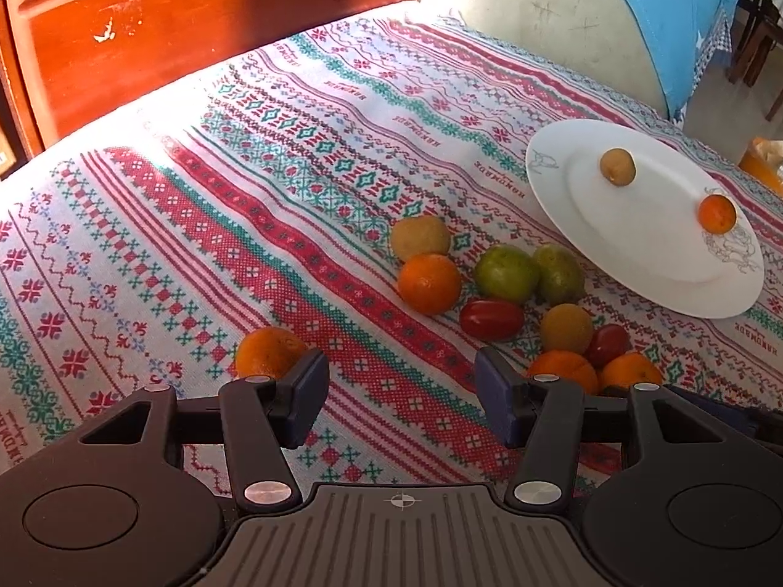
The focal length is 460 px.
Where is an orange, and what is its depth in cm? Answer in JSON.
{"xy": [428, 283], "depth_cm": 20.5}
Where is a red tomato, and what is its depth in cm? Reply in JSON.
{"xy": [494, 318], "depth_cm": 20.5}
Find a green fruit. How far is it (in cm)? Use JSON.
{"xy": [507, 274], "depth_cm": 21.5}
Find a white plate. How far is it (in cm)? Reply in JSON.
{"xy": [641, 232], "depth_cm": 28.1}
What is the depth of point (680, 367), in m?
0.211
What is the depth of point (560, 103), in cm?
39.1
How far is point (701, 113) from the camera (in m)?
1.445
